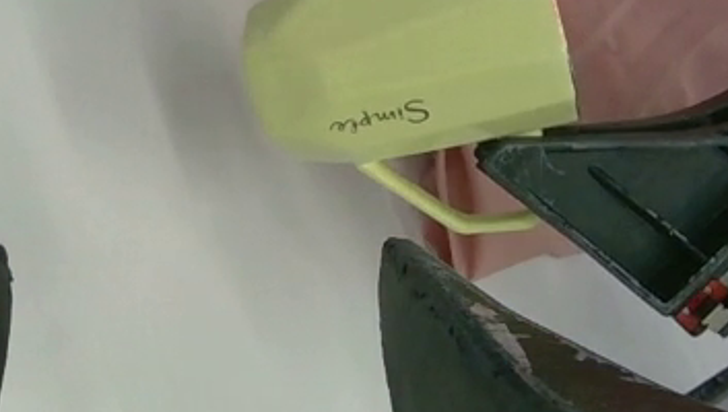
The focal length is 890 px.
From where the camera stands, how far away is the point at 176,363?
1.258 ft

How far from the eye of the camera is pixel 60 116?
37.7 centimetres

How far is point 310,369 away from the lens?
43.6cm

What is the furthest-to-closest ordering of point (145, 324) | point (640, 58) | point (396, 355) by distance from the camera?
point (640, 58)
point (145, 324)
point (396, 355)

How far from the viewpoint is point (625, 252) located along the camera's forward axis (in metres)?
0.341

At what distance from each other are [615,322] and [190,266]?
0.339 metres

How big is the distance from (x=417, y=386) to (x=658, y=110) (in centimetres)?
41.8

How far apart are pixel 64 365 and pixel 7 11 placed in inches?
6.22

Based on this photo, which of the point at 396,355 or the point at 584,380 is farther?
the point at 396,355

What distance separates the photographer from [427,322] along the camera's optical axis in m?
0.120

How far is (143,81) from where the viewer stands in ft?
1.361

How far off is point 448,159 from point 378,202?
45 millimetres

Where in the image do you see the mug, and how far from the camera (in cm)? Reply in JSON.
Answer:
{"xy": [409, 60], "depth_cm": 30.5}

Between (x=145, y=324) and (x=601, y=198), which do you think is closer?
(x=601, y=198)

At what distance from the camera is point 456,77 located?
1.004 feet

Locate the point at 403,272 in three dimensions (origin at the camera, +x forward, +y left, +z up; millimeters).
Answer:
(135, -5, -10)

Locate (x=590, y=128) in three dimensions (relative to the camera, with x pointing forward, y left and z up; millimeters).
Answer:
(342, -80, 29)

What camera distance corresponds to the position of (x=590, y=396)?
0.294 ft
